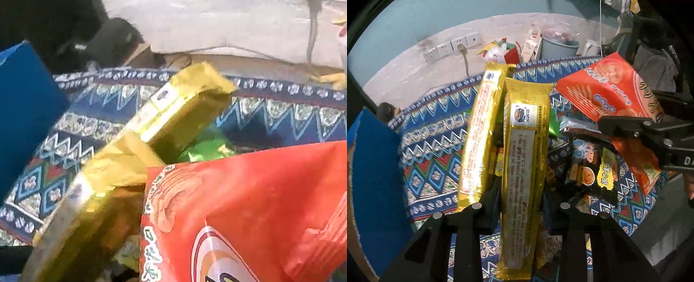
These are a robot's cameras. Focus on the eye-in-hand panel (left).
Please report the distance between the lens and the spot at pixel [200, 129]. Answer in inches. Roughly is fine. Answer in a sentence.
The distance from the camera to the spot at pixel [200, 129] is 9 in.
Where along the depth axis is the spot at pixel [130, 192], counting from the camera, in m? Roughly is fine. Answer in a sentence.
From where the picture was taken, the spot at pixel [130, 192] is about 0.14 m away.
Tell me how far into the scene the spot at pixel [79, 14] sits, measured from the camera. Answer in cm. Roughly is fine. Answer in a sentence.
Seen from the camera, the spot at pixel [79, 14] lies at a depth of 100 cm.
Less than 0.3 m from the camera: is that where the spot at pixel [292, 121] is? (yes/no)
yes
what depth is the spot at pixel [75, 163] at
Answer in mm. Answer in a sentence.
The depth of the spot at pixel [75, 163] is 315 mm.
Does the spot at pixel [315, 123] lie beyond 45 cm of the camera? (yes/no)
no
